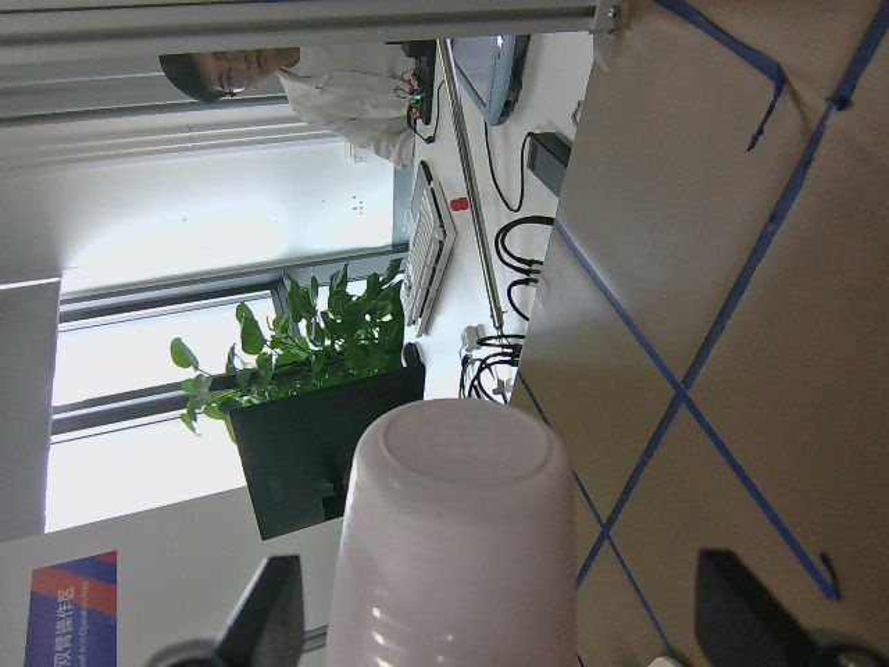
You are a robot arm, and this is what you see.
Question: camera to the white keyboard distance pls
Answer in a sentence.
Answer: In camera coordinates, the white keyboard has a depth of 127.2 cm.

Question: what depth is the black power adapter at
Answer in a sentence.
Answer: Seen from the camera, the black power adapter lies at a depth of 75.7 cm.

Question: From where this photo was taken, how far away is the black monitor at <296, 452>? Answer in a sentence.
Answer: The black monitor at <296, 452> has a depth from the camera of 110.2 cm.

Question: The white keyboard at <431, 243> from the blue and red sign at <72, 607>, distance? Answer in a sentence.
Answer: Going straight from the white keyboard at <431, 243> to the blue and red sign at <72, 607> covers 207.4 cm.

